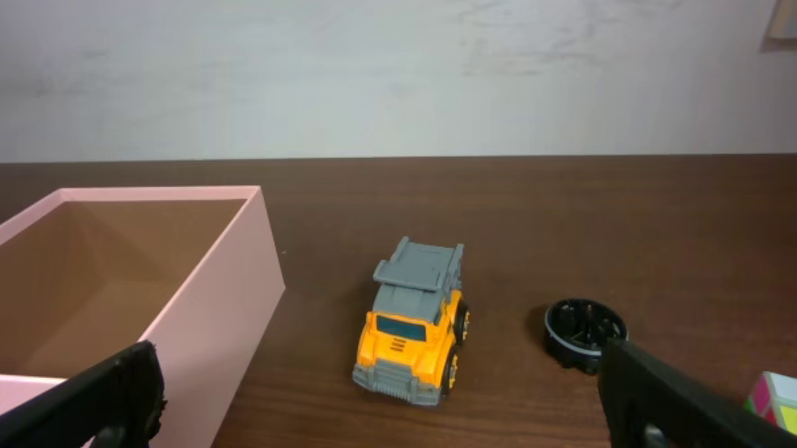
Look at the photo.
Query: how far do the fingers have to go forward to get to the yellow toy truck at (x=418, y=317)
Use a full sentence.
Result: In the gripper's forward direction, the gap from the tips to the yellow toy truck at (x=418, y=317) measures 0.136 m.
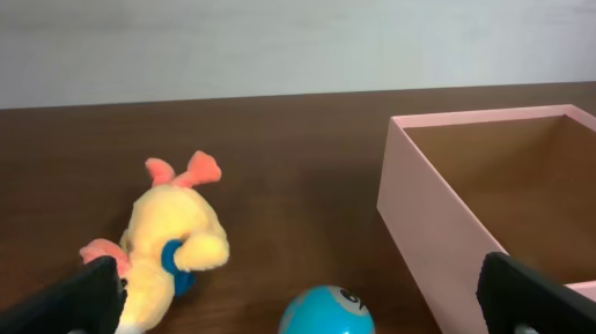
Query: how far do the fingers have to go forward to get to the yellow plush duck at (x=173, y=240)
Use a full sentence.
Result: In the gripper's forward direction, the gap from the tips to the yellow plush duck at (x=173, y=240) measures 0.138 m.
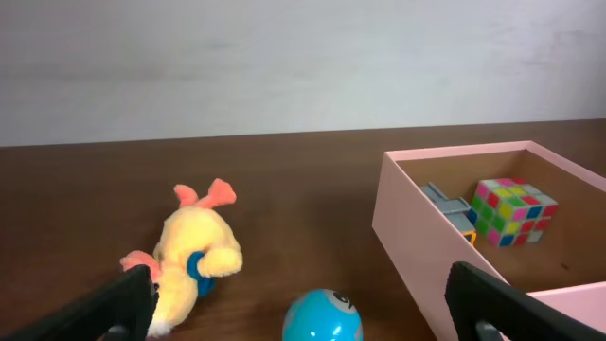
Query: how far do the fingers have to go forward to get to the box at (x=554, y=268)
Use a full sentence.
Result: In the gripper's forward direction, the gap from the tips to the box at (x=554, y=268) measures 0.177 m.
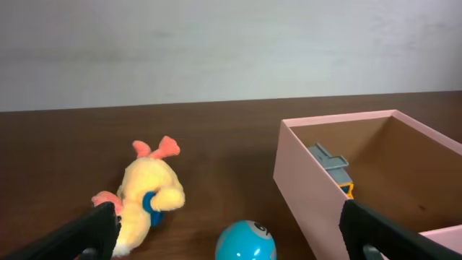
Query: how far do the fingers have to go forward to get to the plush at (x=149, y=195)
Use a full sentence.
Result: In the gripper's forward direction, the gap from the tips to the plush at (x=149, y=195) measures 0.134 m.
